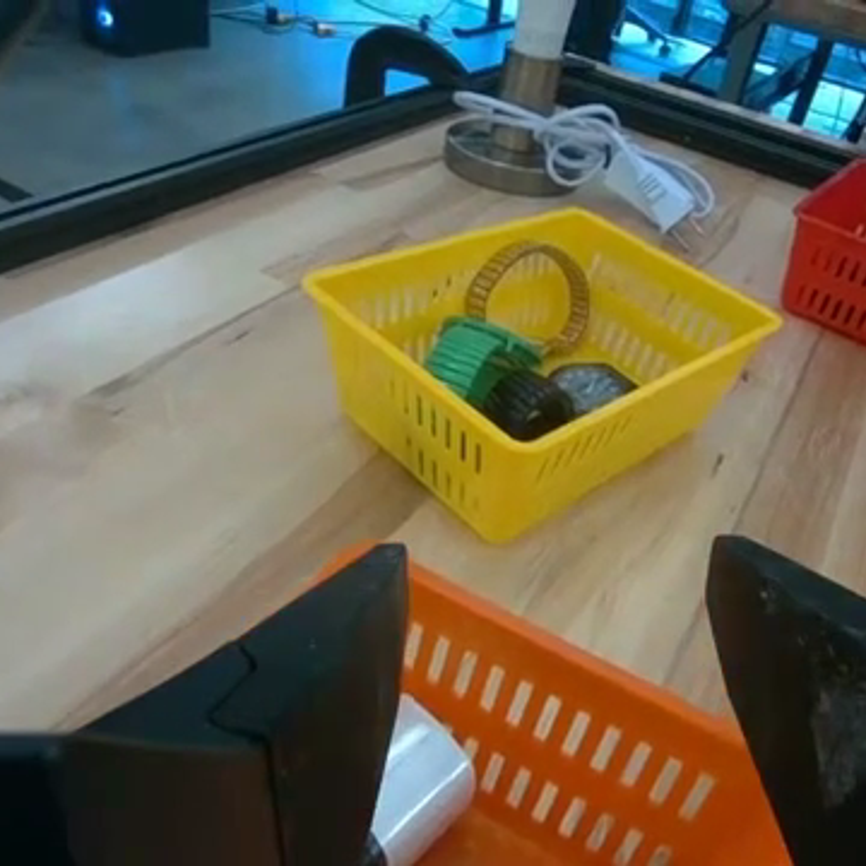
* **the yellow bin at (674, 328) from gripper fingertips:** 9.6 inches
